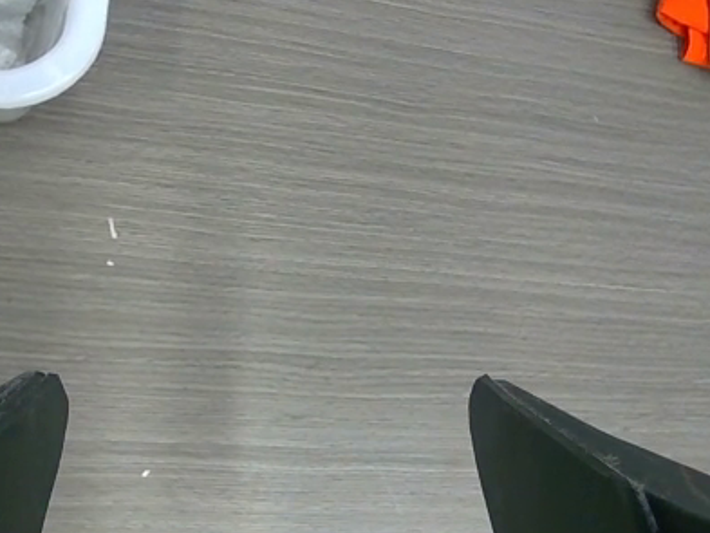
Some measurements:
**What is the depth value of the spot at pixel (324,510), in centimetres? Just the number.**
34.0

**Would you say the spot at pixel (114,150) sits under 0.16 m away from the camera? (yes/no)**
No.

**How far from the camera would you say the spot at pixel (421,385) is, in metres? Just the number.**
0.371

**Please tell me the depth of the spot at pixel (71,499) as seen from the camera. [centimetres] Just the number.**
30.3

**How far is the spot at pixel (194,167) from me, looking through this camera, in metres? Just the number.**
0.360

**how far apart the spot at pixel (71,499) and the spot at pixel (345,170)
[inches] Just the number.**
8.5

